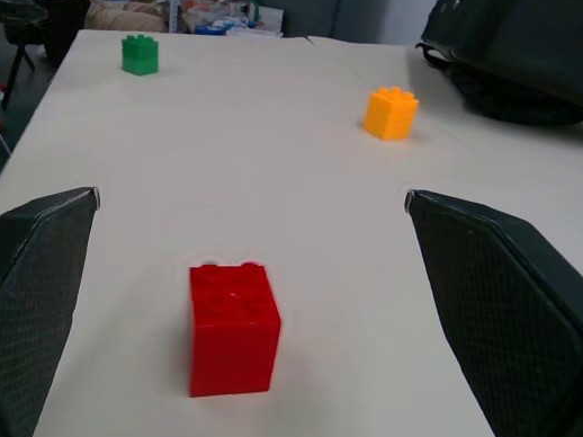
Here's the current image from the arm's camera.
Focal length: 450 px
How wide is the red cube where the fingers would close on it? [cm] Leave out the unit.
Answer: 3.2
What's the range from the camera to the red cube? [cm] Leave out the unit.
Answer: 15.7
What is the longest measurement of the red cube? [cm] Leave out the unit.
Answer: 4.9
